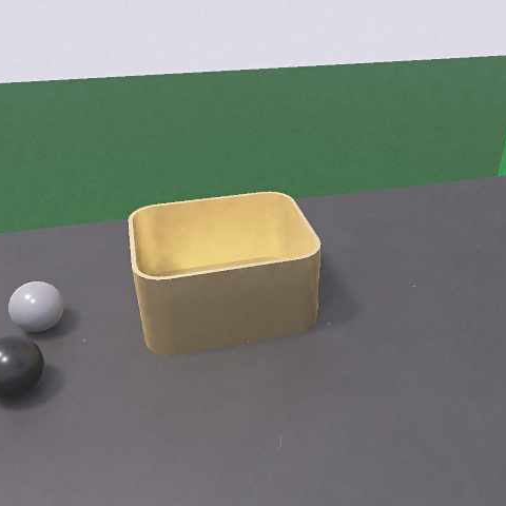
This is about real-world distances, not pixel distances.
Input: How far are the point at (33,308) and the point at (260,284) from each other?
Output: 17.5 cm
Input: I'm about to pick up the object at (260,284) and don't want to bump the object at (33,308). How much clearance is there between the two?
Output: 5.9 cm
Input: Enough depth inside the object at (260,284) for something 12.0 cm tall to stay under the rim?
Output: no
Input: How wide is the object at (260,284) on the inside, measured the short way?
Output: 10.8 cm
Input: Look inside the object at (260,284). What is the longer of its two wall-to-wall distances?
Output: 13.5 cm
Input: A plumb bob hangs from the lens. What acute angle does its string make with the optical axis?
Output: 57 deg
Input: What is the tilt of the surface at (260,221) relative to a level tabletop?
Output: 90 deg
